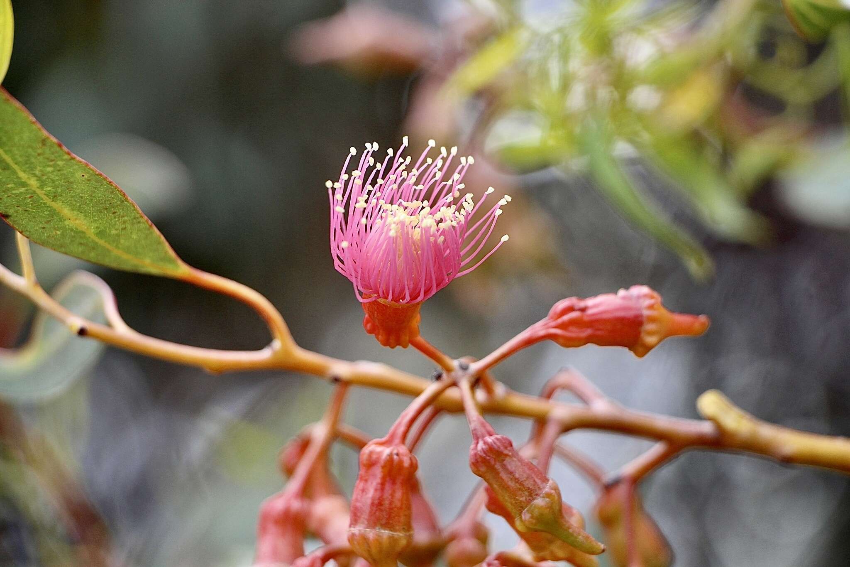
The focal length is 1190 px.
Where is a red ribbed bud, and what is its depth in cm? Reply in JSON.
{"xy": [620, 321], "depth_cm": 21.0}
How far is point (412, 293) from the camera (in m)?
0.204
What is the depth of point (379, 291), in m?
0.204
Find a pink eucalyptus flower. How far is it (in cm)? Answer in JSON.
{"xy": [405, 233], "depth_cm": 20.5}
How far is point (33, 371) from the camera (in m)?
0.267
